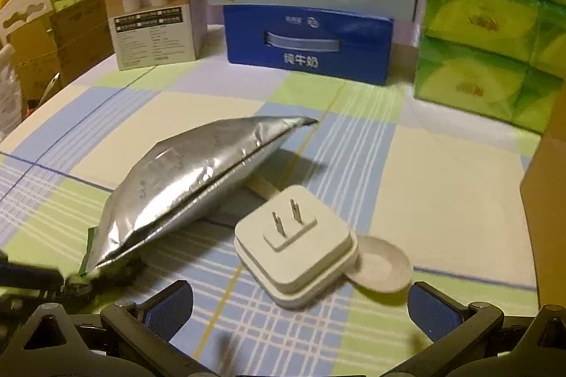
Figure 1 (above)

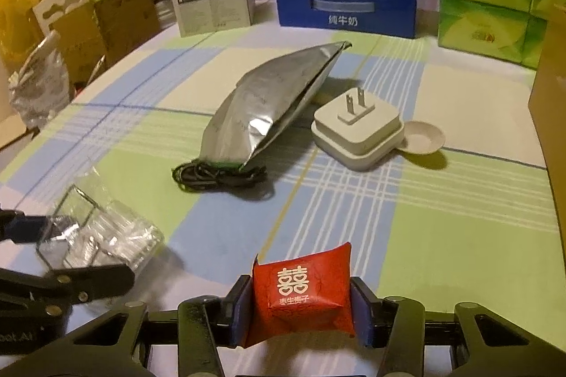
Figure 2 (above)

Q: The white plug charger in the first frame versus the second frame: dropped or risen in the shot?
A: dropped
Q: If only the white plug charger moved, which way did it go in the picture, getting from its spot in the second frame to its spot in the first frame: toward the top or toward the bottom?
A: toward the bottom
